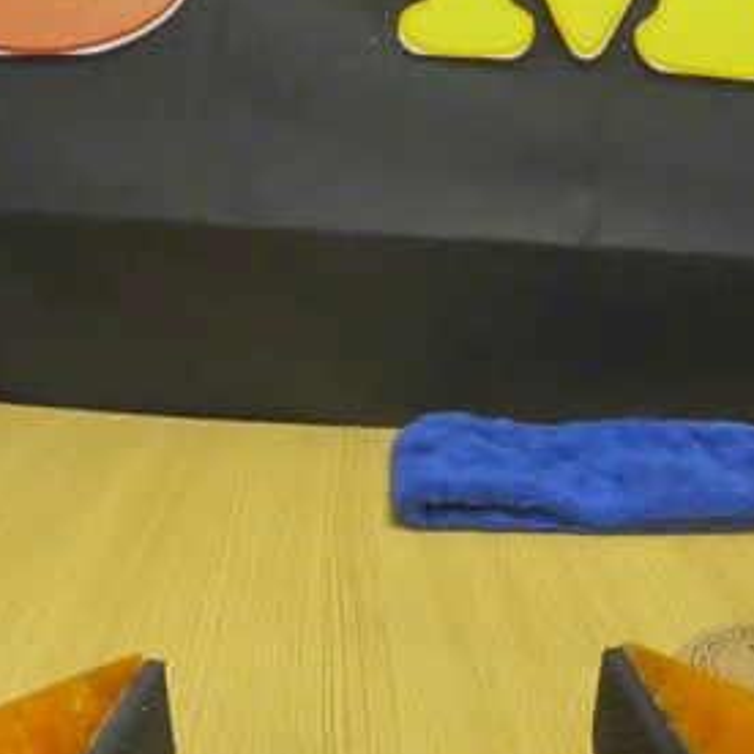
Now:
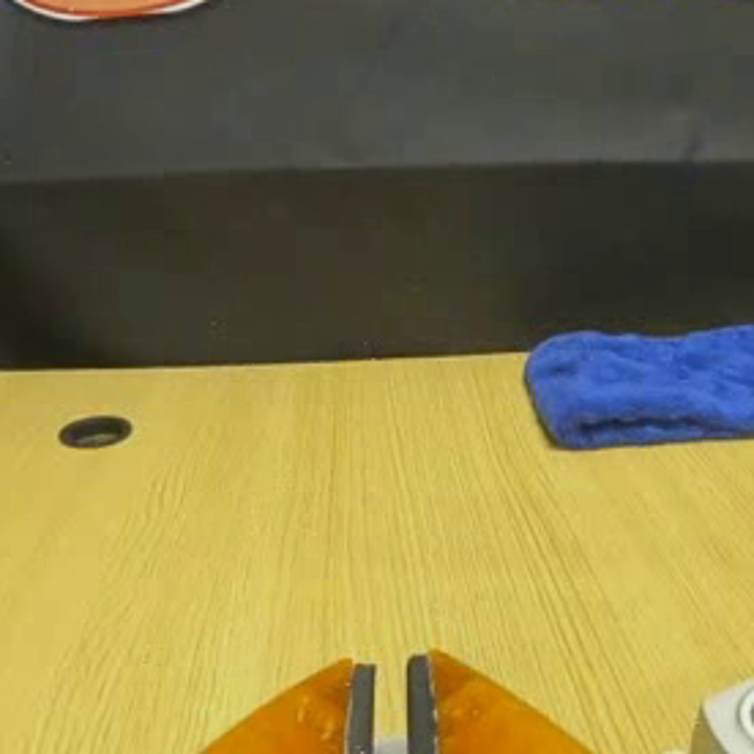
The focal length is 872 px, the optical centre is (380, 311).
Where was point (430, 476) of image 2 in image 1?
[257, 537]
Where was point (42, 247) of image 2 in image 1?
out of view
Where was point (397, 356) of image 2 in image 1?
[269, 416]
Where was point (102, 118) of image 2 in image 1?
[8, 153]
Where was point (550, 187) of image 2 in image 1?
[438, 257]
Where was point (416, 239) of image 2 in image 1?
[298, 299]
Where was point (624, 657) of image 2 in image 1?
[388, 741]
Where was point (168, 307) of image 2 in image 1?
[49, 345]
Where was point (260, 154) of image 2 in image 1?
[153, 202]
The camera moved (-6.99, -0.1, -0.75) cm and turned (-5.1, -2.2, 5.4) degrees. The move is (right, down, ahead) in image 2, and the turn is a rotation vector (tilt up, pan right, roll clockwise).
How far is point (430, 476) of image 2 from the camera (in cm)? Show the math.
Same point in image 1: (257, 537)
Lens distortion: too large to triangulate
Depth by eye ≈ 51.0 cm
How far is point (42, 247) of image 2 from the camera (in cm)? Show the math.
Same point in image 1: out of view, so can't triangulate
Depth by eye ≈ 68.8 cm
